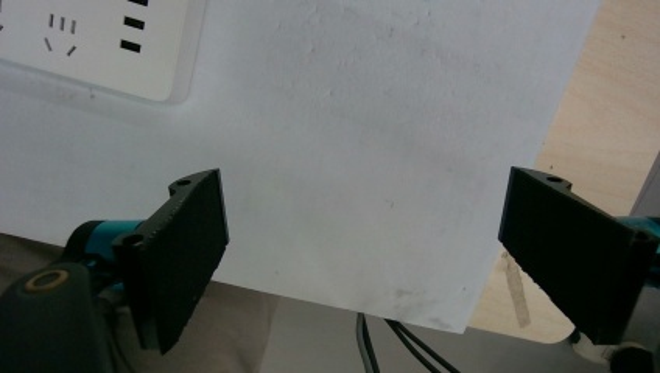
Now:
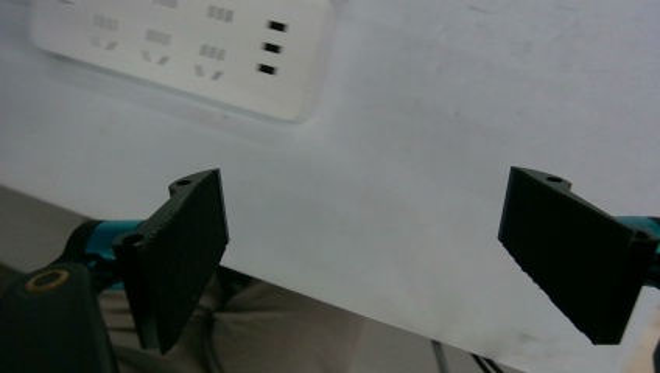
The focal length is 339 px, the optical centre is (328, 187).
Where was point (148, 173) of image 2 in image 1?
[2, 161]
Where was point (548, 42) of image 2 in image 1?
[408, 27]
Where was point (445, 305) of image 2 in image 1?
[333, 272]
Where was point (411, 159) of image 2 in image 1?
[292, 137]
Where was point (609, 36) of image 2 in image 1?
[456, 24]
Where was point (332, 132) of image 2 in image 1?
[212, 113]
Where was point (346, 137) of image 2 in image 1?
[227, 117]
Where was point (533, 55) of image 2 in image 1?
[395, 38]
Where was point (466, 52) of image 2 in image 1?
[336, 33]
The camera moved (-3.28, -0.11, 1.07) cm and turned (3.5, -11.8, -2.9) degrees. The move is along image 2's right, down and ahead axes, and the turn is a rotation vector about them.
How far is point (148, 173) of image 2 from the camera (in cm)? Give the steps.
In image 1: (2, 161)
Lens distortion: small
Corrected for the turn = (2, 161) rotated by (-3.5, 11.8, 2.9) degrees = (117, 172)
Disparity in x = 117 - 148 = -31 px
Pixels from centre = 117 - 328 = -211 px
Depth = (focal length * move right - pixels from centre * move ahead) / disparity = (339 * (-3.28) - (-211) * 1.07) / (-31) = (-1111.92 - (-225.77)) / (-31) = -886.15 / (-31) = 28.6 cm
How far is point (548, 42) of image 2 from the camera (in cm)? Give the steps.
In image 1: (408, 27)
Lens distortion: small
Corrected for the turn = (408, 27) rotated by (-3.5, 11.8, 2.9) degrees = (491, 47)
Disparity in x = 491 - 548 = -57 px
Pixels from centre = 491 - 328 = 163 px
Depth = (focal length * move right - pixels from centre * move ahead) / disparity = (339 * (-3.28) - 163 * 1.07) / (-57) = (-1111.92 - 174.41) / (-57) = -1286.33 / (-57) = 22.6 cm
